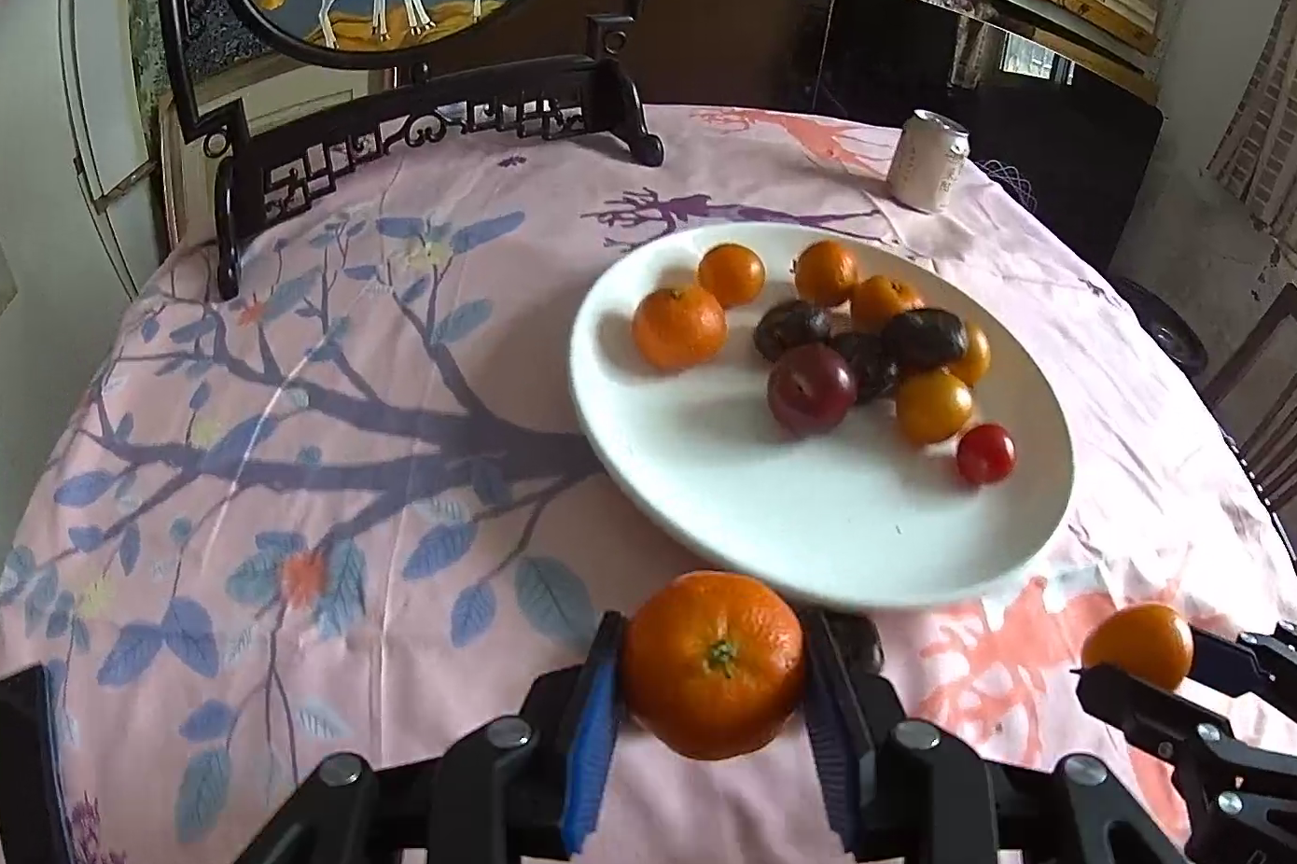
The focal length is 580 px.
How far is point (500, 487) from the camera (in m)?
0.232
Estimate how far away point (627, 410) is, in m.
0.249
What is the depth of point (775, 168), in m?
0.474
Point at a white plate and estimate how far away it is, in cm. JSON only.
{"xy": [847, 516], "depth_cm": 24.0}
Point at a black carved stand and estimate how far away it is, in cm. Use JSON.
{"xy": [271, 175], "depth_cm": 31.3}
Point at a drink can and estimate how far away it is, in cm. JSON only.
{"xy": [930, 154], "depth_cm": 42.4}
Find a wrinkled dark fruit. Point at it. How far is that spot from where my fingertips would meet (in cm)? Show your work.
Where the fingertips would meet: at (708, 628), depth: about 13.1 cm
Wrinkled dark fruit: at (795, 323), depth: about 27.1 cm
Forward = object depth - fingertip depth = 27.1 - 13.1 = 14.0 cm
Right of the fingertips: about 4.2 cm
Down from the fingertips: about -11.1 cm
Total distance = sqrt(forward^2 + right^2 + down^2) = sqrt(14.0^2 + 4.2^2 + (-11.1)^2) = 18.4 cm
